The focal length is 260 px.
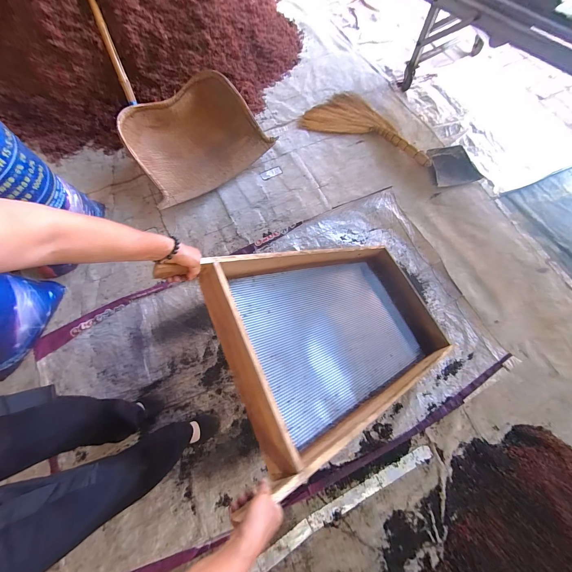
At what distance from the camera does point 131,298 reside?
1177 mm

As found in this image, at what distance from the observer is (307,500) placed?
0.938m

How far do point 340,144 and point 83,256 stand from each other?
4.687ft

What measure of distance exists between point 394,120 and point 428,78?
1.377 feet

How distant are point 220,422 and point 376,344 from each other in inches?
26.42

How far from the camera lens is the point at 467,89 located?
1559 millimetres

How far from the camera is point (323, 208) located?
52.72 inches

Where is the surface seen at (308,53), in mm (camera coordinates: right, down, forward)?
(146, -1496, 1684)

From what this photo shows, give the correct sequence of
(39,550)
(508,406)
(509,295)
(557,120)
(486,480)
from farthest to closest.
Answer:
(557,120)
(509,295)
(508,406)
(486,480)
(39,550)

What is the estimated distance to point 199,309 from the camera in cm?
118.2

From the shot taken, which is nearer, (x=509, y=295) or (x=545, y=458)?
(x=545, y=458)

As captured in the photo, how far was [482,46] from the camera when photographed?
1.547 meters

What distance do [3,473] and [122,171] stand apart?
138.0cm

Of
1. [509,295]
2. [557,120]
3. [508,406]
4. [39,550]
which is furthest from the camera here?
[557,120]

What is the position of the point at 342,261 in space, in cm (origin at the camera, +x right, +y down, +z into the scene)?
(23.0, -9.8, 105.5)

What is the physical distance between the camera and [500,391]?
1.053 m

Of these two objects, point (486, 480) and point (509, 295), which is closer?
point (486, 480)

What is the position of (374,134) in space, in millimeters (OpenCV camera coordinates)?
(483, -825, 1424)

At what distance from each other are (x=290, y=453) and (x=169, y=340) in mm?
818

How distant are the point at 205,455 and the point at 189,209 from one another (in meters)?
1.095

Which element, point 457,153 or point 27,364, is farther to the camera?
point 457,153

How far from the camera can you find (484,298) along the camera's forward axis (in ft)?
3.762

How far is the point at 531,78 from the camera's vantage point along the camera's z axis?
153.4cm
